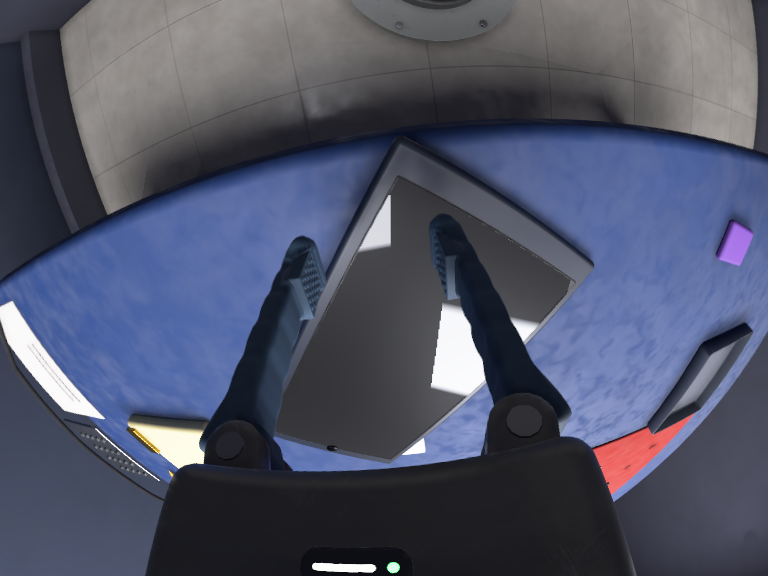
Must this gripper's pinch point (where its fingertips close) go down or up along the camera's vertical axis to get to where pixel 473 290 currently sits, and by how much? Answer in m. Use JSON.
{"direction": "down", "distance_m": 0.021}

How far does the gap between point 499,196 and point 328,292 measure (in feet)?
0.515

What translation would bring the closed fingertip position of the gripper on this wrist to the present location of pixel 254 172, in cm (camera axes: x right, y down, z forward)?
(-9.3, -6.7, 3.9)

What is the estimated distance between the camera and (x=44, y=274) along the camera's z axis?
0.248 m

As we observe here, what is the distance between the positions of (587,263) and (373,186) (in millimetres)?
206

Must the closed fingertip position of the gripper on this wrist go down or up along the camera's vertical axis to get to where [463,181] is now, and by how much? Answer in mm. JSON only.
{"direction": "up", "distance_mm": 55}

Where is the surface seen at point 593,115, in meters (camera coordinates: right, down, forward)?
(0.740, -0.609, 0.824)

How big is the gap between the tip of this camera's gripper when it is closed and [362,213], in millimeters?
59

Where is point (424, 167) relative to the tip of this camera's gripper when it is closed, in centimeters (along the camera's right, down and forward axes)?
(3.3, -6.2, 2.8)

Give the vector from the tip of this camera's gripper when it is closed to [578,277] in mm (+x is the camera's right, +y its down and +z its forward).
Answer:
(188, 10, 83)

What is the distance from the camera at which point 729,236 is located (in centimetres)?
22.7

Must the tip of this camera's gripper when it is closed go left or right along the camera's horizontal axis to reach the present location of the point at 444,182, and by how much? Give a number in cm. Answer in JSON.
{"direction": "right", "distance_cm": 4.7}

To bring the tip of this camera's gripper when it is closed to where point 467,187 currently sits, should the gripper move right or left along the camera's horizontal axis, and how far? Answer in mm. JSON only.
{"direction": "right", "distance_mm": 65}

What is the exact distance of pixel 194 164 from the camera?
0.905m

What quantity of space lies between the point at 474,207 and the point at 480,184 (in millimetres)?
18

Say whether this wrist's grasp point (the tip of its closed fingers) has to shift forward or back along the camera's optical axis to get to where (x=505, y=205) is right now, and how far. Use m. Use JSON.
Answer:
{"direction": "forward", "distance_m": 0.044}

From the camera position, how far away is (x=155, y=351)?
321 mm

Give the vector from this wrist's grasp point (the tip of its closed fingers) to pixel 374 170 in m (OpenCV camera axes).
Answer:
(-0.002, -0.064, 0.041)

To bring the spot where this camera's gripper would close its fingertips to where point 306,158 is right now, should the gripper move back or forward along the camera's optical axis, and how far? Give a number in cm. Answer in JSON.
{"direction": "forward", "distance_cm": 3.6}

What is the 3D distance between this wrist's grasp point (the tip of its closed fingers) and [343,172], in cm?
7.9
